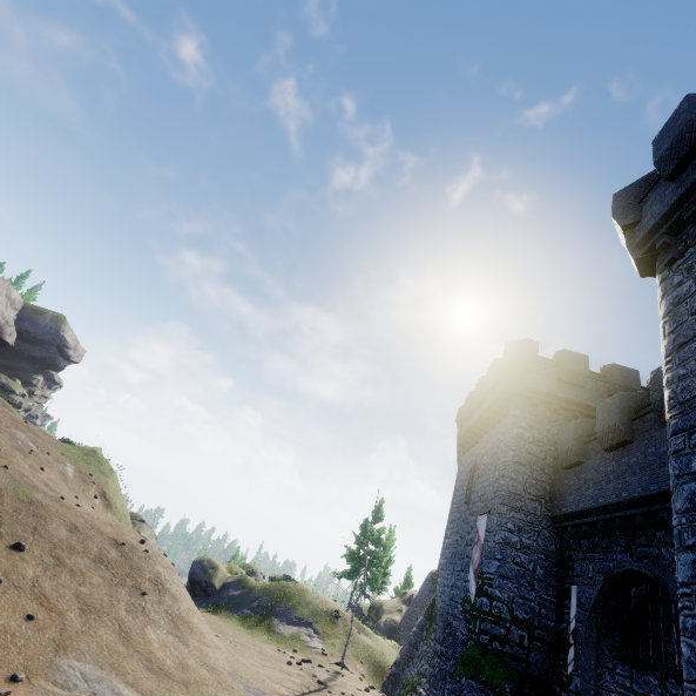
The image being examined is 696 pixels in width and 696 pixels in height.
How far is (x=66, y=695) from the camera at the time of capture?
23.7 feet

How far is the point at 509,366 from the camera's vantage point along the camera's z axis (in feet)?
65.9

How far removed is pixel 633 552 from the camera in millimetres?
11669

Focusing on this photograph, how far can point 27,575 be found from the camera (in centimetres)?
1000

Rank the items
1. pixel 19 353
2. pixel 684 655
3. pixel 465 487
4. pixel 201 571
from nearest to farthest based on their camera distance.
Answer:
pixel 684 655
pixel 465 487
pixel 201 571
pixel 19 353

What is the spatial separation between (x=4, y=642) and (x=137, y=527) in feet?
133

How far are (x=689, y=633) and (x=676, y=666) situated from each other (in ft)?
21.2

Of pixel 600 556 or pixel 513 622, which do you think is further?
pixel 513 622

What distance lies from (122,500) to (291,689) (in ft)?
48.8

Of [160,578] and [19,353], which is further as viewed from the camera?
[19,353]

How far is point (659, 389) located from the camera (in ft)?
37.2

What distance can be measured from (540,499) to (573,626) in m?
4.86

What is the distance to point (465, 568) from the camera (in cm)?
1885

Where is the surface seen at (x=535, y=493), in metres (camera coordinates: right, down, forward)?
(8.75, 6.78, 17.05)

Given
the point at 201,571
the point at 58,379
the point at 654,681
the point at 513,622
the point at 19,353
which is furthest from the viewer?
the point at 58,379

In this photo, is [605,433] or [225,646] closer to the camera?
[605,433]

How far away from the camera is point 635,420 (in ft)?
42.0

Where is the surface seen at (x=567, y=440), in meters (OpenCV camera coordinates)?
(9.64, 4.09, 16.07)

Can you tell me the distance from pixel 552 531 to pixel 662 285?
11671 mm

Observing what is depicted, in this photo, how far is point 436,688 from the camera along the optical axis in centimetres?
1593

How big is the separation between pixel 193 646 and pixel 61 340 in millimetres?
81064

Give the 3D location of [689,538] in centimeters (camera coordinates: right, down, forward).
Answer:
(634, 353, 672)

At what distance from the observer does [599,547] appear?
1337 centimetres
